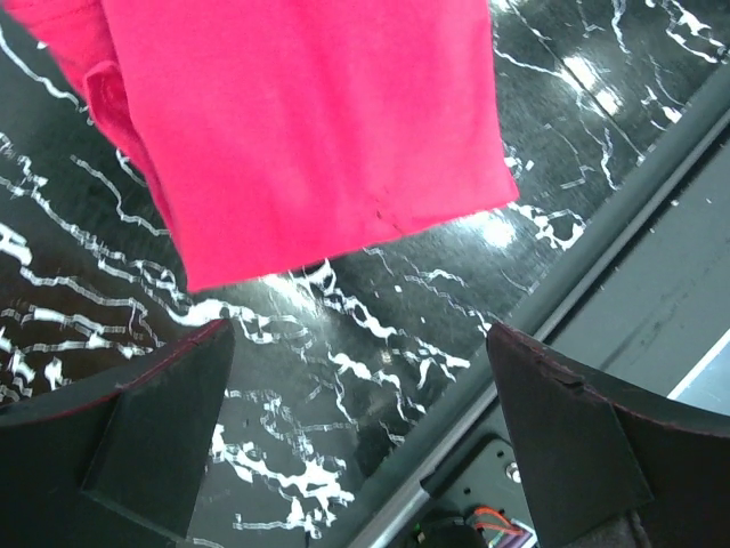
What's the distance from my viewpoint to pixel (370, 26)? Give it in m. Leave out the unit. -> 0.228
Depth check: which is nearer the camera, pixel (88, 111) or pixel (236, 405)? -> pixel (88, 111)
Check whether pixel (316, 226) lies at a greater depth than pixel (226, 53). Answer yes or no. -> Yes.
